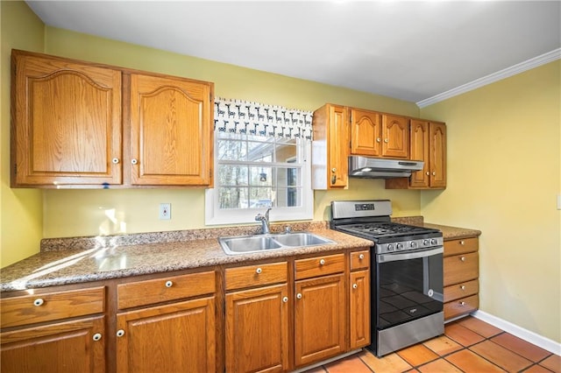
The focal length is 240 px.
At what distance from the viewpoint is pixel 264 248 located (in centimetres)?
200

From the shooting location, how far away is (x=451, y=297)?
2250 mm

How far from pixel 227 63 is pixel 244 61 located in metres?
0.15

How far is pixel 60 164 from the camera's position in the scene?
1.37m

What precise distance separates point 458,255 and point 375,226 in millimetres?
803

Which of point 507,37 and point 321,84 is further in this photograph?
point 321,84

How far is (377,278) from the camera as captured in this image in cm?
183

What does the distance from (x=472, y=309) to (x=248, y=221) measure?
2398 millimetres

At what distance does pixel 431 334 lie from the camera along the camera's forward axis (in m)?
2.04

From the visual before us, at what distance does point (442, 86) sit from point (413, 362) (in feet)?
8.62

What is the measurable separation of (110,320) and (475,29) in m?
2.85

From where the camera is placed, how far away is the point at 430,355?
1851 millimetres

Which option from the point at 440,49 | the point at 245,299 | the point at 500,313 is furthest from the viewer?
the point at 500,313

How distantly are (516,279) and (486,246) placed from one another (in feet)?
1.13

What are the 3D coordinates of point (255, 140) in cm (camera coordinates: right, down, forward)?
(-24, -44, 226)

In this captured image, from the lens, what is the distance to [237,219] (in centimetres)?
210

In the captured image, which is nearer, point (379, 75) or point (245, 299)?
point (245, 299)

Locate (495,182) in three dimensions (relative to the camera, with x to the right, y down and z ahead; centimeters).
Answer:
(209, -4, 230)

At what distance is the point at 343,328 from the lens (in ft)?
5.76

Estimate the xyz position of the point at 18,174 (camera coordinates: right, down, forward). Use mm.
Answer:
(-1425, -64, 1290)

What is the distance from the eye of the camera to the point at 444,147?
2.74m

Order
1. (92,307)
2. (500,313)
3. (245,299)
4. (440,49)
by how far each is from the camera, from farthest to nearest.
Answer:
(500,313) > (440,49) > (245,299) > (92,307)

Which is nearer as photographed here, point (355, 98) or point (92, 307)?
point (92, 307)
